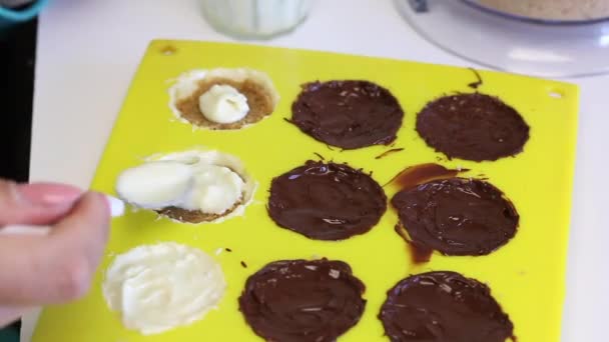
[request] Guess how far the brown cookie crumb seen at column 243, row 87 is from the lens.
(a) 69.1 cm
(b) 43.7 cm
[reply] a
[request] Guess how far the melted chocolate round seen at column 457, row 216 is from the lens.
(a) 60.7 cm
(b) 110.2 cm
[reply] a
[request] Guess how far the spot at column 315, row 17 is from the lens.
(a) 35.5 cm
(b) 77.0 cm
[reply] b
